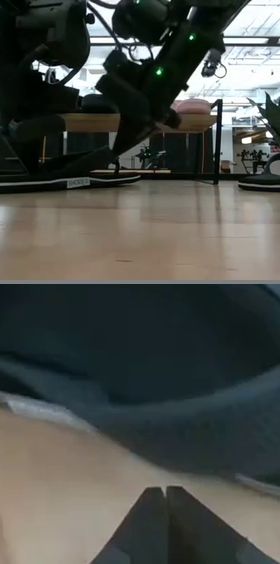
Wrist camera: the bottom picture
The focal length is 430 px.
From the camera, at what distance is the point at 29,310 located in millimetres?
172

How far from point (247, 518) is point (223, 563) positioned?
0.333ft

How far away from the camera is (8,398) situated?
164 millimetres

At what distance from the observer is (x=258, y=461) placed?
15.1 centimetres

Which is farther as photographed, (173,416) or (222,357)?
(222,357)

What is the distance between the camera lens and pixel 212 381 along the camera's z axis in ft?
0.54

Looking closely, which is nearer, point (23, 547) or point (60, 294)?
point (23, 547)

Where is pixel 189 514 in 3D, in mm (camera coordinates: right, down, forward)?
(10, 18, 88)

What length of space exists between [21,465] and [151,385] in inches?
2.31

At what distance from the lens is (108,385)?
0.534ft

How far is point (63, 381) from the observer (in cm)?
16.2

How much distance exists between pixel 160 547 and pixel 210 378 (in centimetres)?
10.4

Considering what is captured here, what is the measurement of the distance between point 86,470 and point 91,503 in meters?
0.01

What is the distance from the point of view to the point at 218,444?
146 mm

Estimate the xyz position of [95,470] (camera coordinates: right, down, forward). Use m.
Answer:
(-0.017, 0.018, 0.166)

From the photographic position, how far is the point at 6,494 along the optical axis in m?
0.16

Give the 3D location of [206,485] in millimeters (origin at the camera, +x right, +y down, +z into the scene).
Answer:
(26, 24, 167)

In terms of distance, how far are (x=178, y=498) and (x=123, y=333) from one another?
92 mm

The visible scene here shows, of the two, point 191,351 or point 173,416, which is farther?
point 191,351

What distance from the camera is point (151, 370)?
0.546 feet

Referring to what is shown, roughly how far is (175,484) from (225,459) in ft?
0.09
